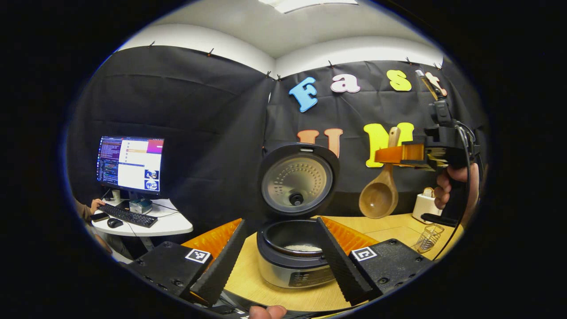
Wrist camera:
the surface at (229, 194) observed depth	88.5 centimeters
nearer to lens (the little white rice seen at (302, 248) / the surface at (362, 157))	The little white rice seen at (302, 248)
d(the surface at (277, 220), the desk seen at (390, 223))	60.4 centimeters
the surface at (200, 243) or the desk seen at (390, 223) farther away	The desk seen at (390, 223)
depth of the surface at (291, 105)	103.2 centimeters
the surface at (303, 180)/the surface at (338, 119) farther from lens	The surface at (338, 119)
